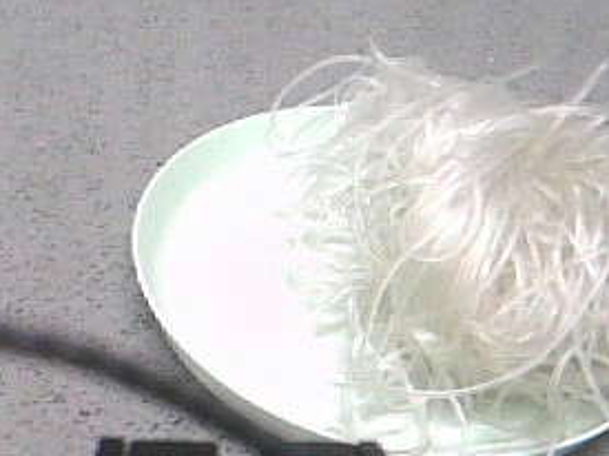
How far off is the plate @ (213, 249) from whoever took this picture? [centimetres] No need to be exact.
39

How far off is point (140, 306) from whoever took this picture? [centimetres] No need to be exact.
36

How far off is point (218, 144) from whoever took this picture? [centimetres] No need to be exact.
42

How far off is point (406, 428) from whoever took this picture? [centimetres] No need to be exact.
33

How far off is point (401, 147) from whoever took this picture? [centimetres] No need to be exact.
34

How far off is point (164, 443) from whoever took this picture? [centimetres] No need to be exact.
11

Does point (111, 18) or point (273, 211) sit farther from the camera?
point (111, 18)

